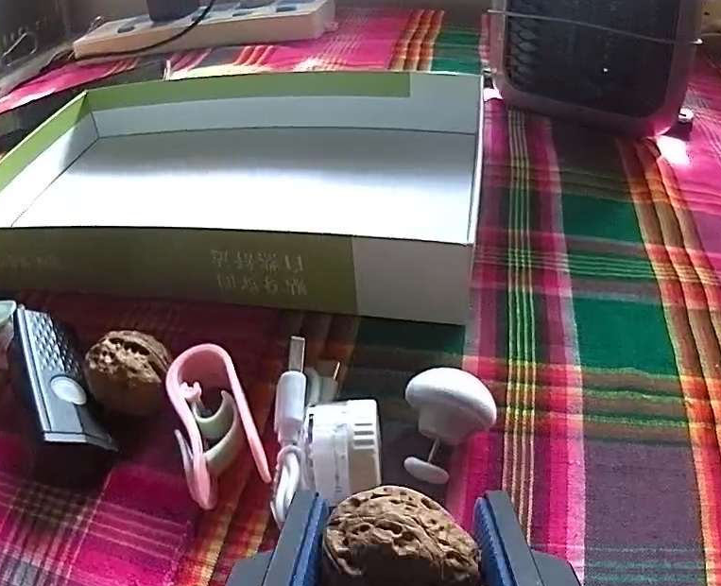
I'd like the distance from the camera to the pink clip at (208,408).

0.169 m, roughly.

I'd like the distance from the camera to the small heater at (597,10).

0.265 m, roughly.

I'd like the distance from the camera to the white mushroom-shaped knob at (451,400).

0.147 m, roughly.

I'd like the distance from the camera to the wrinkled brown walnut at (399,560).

0.092 m, roughly.

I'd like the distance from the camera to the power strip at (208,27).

0.472 m, roughly.

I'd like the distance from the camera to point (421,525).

0.096 m, roughly.

